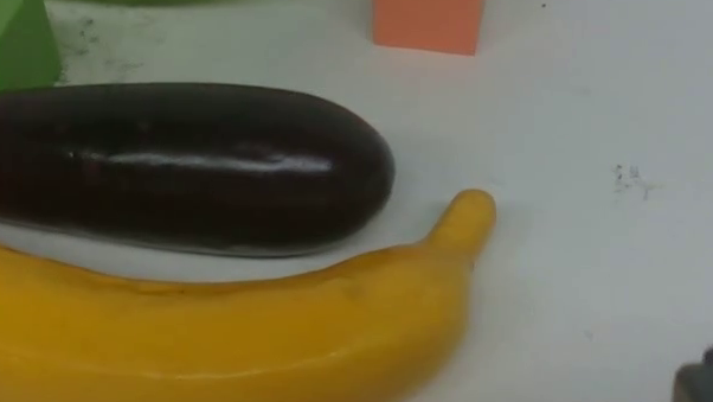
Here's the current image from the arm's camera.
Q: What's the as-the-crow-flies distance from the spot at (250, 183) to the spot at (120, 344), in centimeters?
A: ~5.6 centimeters
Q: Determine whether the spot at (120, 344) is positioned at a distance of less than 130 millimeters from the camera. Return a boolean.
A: False
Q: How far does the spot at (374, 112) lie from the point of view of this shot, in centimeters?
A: The spot at (374, 112) sits about 33.7 centimeters away.
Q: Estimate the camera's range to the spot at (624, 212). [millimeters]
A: Close to 304 millimeters.
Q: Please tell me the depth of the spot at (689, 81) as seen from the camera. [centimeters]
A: The depth is 34.6 centimeters.
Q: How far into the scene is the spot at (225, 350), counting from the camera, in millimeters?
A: 234 millimeters or so.
